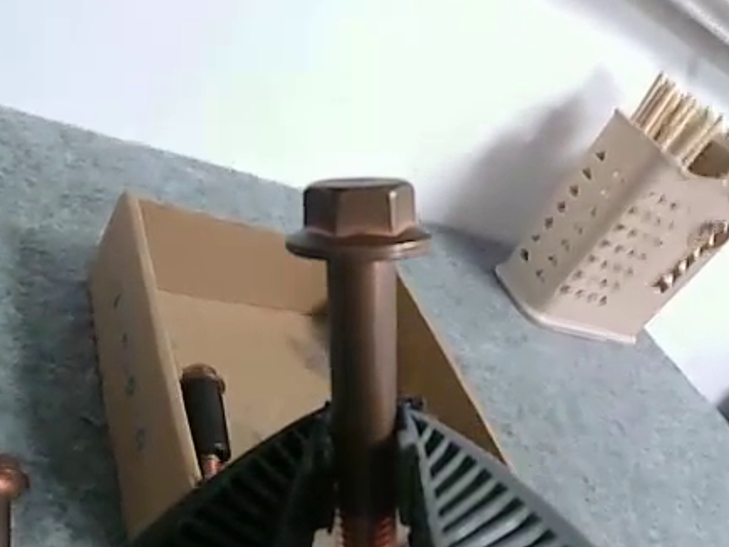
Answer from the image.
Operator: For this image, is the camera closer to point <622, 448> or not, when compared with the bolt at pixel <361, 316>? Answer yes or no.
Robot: no
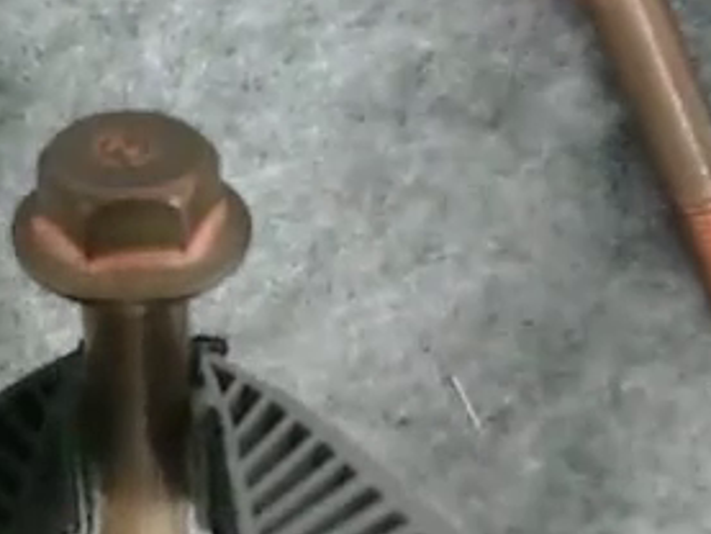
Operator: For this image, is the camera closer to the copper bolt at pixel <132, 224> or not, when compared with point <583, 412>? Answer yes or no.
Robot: yes
